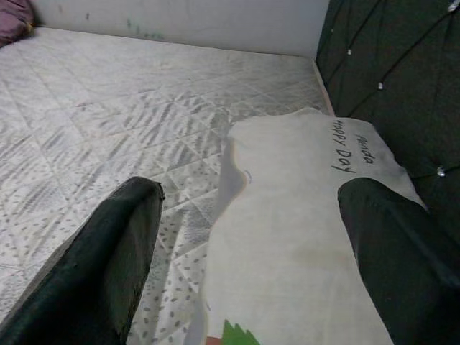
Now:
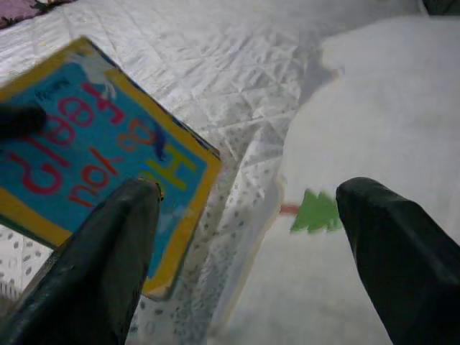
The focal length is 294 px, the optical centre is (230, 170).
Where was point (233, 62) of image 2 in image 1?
[157, 136]
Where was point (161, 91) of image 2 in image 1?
[86, 180]
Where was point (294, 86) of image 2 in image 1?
[214, 161]
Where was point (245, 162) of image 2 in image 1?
[176, 253]
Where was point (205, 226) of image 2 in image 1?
[144, 333]
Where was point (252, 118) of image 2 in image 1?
[179, 202]
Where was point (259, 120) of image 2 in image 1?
[185, 203]
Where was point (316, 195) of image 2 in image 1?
[233, 326]
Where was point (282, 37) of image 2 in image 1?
[201, 103]
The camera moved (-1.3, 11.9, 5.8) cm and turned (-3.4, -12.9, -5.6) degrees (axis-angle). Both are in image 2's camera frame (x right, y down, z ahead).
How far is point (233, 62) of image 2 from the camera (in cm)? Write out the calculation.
In image 1: (157, 136)
Lens distortion: small
Corrected for the turn = (157, 136) rotated by (3.4, 12.9, 5.6) degrees = (229, 116)
Disparity in y = 116 − 62 = 54 px
Pixels from centre = 116 − 170 = -54 px
Depth = (focal length × move down − pixels from centre × move ahead) / disparity = (294 × 11.9 − (-54) × 5.8) / 54 = (3498.6 − (-313.2)) / 54 = 3811.8 / 54 = 70.6 cm
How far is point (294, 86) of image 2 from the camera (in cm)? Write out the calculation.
In image 1: (214, 161)
Lens distortion: small
Corrected for the turn = (214, 161) rotated by (3.4, 12.9, 5.6) degrees = (283, 145)
Disparity in y = 145 − 86 = 59 px
Pixels from centre = 145 − 170 = -25 px
Depth = (focal length × move down − pixels from centre × move ahead) / disparity = (294 × 11.9 − (-25) × 5.8) / 59 = (3498.6 − (-145)) / 59 = 3643.6 / 59 = 61.8 cm
